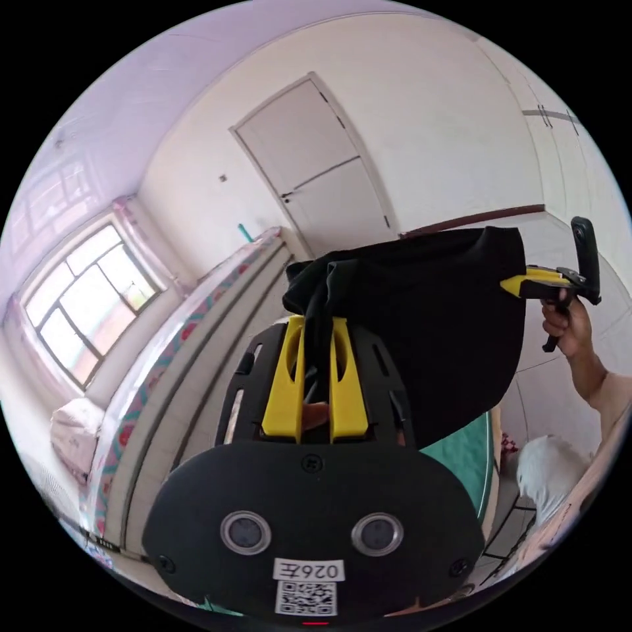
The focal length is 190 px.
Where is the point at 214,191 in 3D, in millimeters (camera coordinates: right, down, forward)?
(-1493, -1907, 2035)

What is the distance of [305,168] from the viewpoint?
176.4 centimetres

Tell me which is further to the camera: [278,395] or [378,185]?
[378,185]

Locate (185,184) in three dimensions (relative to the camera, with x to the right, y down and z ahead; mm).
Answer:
(-2064, -2150, 1942)

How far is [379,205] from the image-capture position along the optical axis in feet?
6.370

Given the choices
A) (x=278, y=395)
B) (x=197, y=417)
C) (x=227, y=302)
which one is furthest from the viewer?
(x=227, y=302)

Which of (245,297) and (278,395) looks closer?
(278,395)

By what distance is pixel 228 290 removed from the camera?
161.2 centimetres

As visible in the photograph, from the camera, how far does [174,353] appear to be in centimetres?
109.0

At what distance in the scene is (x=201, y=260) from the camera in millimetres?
2906

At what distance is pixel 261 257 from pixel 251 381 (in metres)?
2.248

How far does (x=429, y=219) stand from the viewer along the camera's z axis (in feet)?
6.037

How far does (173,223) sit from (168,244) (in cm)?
50.1

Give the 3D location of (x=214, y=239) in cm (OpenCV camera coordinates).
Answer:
(-169.1, -137.3, 258.9)

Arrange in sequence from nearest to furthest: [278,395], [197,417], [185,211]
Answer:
[278,395], [197,417], [185,211]

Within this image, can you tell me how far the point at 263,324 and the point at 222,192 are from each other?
6.641 feet

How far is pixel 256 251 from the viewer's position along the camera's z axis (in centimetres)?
201.0

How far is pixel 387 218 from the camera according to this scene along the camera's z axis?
80.18 inches

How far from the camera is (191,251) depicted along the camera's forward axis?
2.788m

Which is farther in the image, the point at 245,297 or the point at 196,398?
the point at 245,297

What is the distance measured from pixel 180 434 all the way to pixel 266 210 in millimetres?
2669

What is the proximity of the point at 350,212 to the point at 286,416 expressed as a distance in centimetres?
250.1

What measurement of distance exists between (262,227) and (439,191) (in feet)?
7.789
